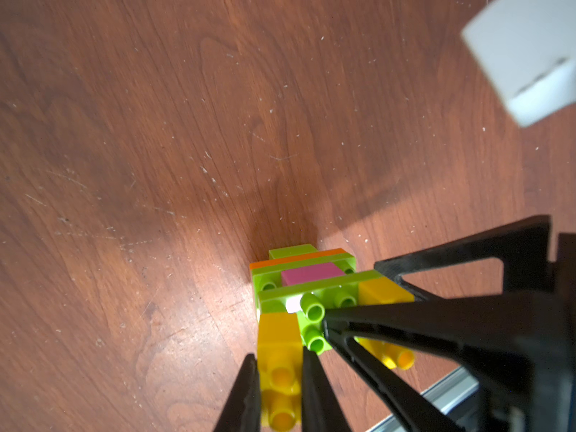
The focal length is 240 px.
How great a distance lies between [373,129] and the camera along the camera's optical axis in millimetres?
185

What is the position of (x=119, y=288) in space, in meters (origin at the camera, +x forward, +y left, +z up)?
(0.153, 0.109, -0.044)

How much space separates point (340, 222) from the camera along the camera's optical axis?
7.48 inches

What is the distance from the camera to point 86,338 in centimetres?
15.2

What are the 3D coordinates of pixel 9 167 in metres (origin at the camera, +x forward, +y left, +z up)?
(0.127, 0.151, 0.025)

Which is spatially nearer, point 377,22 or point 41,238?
point 41,238

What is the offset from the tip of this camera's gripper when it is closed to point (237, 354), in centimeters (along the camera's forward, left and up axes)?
(8.9, 3.6, -4.7)

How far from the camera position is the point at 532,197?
0.253 metres

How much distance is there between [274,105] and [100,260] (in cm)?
14.4

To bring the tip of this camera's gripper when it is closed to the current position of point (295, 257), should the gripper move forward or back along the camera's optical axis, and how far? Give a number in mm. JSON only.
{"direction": "forward", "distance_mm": 62}

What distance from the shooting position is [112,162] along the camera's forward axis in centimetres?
14.1

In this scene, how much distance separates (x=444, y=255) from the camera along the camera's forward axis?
14.3 centimetres

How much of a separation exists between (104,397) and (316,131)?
0.228 m

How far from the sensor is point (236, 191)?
163 millimetres

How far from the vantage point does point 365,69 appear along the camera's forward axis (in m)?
0.176

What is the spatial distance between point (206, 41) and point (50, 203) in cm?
12.6

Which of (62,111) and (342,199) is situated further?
(342,199)

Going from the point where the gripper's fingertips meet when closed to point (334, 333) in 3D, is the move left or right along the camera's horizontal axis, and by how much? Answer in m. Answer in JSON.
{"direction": "right", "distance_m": 0.024}

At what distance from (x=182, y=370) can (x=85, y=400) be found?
0.064 meters

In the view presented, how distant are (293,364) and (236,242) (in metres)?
0.104

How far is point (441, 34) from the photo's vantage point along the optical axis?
18.9 centimetres

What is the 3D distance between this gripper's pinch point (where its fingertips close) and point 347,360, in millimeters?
39

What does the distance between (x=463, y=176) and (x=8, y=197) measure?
1.061 ft

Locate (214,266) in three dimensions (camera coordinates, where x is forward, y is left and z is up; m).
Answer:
(0.167, 0.052, -0.034)

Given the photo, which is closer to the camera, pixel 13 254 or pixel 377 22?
pixel 13 254
